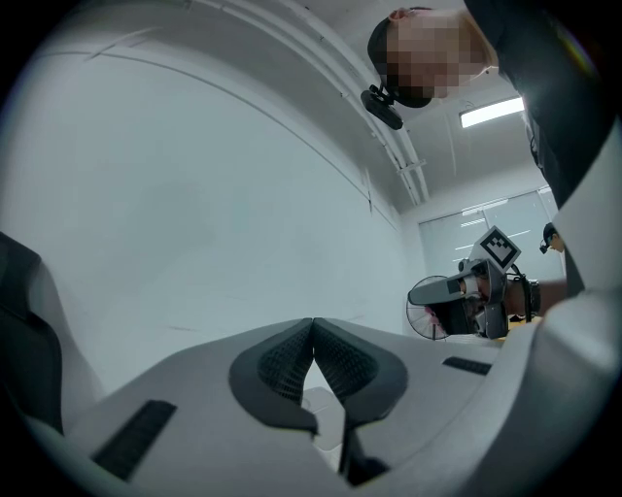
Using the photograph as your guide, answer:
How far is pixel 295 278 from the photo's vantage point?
0.61m

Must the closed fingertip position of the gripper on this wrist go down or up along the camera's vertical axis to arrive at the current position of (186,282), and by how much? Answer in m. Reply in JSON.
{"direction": "down", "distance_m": 0.047}

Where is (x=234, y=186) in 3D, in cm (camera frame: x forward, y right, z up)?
(49.9, -29.1, 23.2)

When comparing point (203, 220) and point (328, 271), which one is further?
point (328, 271)

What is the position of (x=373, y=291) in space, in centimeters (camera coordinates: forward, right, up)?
(107.9, 49.2, -34.9)

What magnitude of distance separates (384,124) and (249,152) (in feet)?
4.49

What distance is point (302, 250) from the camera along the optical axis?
66.9 cm

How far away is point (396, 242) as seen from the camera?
183.9 cm

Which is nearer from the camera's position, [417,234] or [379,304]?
[379,304]

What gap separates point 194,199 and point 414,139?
2.78m

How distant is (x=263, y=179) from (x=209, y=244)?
1.209 feet

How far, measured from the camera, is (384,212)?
1735mm

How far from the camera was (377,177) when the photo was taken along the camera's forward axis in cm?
196.2

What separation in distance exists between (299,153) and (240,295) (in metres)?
0.85

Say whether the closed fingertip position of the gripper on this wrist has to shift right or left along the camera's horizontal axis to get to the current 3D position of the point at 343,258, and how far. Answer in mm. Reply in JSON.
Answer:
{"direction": "right", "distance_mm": 189}

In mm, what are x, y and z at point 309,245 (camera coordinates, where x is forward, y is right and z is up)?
(707, -8, 12)

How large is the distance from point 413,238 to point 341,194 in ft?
5.88

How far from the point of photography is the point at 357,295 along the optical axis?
0.90 metres

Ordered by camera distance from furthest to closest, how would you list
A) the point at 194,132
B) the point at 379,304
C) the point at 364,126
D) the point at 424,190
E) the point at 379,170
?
1. the point at 379,170
2. the point at 424,190
3. the point at 364,126
4. the point at 379,304
5. the point at 194,132

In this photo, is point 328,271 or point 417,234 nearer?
point 328,271

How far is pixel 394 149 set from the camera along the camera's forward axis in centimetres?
134.7

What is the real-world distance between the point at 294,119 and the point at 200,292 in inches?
47.65

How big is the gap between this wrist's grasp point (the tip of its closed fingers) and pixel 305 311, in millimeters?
538

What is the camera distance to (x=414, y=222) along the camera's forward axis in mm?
2136

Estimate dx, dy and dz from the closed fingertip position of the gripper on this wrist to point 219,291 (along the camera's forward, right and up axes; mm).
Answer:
(286, -289, -82)

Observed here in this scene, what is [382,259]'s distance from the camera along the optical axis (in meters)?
1.34

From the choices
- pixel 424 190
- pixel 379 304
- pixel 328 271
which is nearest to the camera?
pixel 328 271
